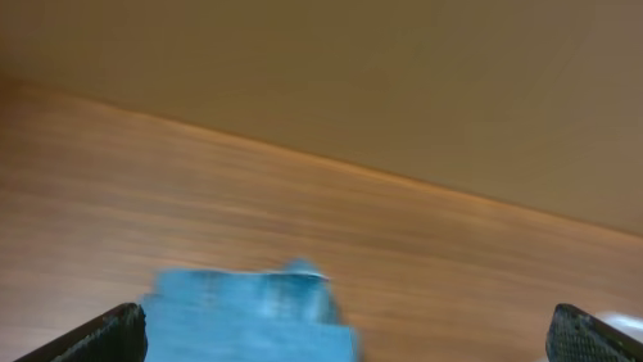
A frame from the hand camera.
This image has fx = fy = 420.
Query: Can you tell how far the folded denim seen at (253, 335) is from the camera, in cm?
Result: Roughly 32.3 centimeters.
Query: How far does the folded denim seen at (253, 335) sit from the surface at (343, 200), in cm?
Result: My estimate is 19.7 centimeters.
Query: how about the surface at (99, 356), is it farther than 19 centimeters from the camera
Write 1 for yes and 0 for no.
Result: 0
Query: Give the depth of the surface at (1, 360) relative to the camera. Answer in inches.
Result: Looks like 13.4 inches.
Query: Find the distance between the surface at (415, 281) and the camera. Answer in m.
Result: Close to 0.439 meters.
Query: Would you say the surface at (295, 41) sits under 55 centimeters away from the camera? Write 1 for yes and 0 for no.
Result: 1
